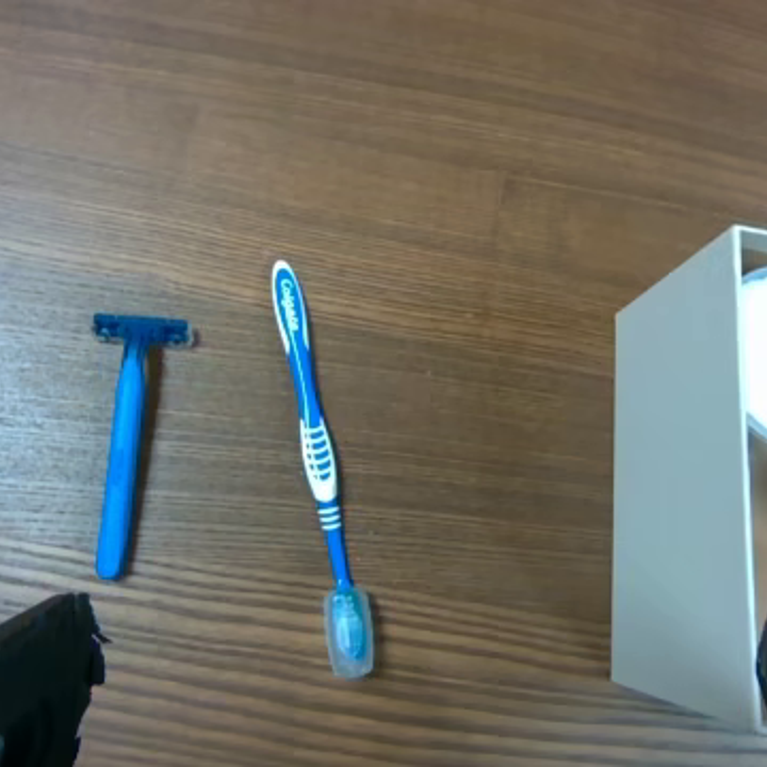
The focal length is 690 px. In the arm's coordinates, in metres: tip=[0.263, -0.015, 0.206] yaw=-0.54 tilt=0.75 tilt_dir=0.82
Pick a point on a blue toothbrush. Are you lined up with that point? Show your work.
Blue toothbrush: at (348, 599)
Spot straight below the gripper: (331, 596)
Offset right in the picture ≈ 0.008 m
Offset up in the picture ≈ -0.001 m
Picture right, in the arm's axes = (cos(yaw), sin(yaw)) = (cos(-0.54), sin(-0.54)) = (0.858, -0.514)
Picture up, in the arm's axes = (-sin(yaw), cos(yaw)) = (0.514, 0.858)
Move = offset right · picture right + offset up · picture up = 0.008 · (0.858, -0.514) + (-0.001) · (0.514, 0.858) = (0.006, -0.005) m
New position = tip + move = (0.263, -0.015) + (0.006, -0.005) = (0.269, -0.020) m
Length of the move = √(0.006² + (-0.005)²) = 0.008 m
Lined up (within 0.02 m)? 0.008 < 0.02, so yes
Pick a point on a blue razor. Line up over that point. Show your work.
Blue razor: at (143, 331)
Spot straight below the gripper: (331, 596)
Offset right in the picture ≈ -0.087 m
Offset up in the picture ≈ 0.111 m
Picture right, in the arm's axes = (cos(yaw), sin(yaw)) = (cos(-0.54), sin(-0.54)) = (0.858, -0.514)
Picture up, in the arm's axes = (-sin(yaw), cos(yaw)) = (0.514, 0.858)
Move = offset right · picture right + offset up · picture up = -0.087 · (0.858, -0.514) + 0.111 · (0.514, 0.858) = (-0.018, 0.140) m
New position = tip + move = (0.263, -0.015) + (-0.018, 0.140) = (0.245, 0.125) m
Length of the move = √((-0.018)² + 0.140²) = 0.141 m
Lined up already (within 0.02 m)? 0.141 ≥ 0.02, so no
